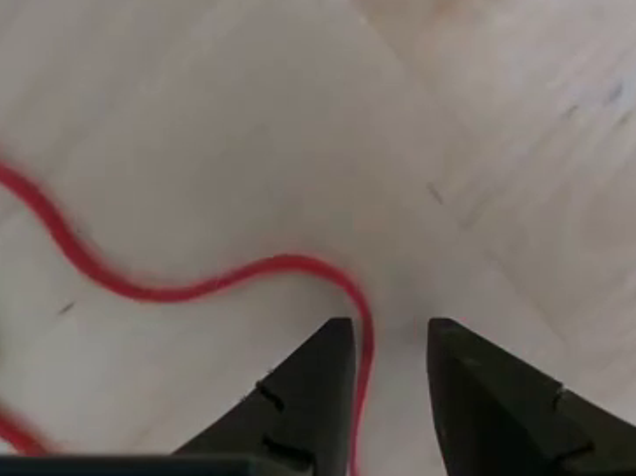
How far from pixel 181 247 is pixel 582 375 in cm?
8.8

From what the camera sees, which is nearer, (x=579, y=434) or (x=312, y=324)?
(x=579, y=434)

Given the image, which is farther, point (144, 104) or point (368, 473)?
point (368, 473)

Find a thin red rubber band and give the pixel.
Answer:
[163, 291]

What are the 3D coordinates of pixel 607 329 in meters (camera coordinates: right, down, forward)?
(0.061, 0.019, 0.117)

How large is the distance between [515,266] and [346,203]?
3.7 centimetres

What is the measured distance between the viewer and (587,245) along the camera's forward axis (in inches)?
4.35

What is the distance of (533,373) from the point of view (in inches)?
3.08

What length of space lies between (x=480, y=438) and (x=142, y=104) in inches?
3.02

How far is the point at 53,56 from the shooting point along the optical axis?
0.316 feet

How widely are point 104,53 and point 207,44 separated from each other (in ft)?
0.057

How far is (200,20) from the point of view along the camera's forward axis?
0.313 ft

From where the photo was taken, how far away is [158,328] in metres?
0.113

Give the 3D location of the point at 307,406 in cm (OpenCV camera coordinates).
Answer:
(-0.1, 2.1, 6.9)

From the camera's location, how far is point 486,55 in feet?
0.323

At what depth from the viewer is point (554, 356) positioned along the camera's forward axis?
118mm

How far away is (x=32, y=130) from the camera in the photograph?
0.328 ft
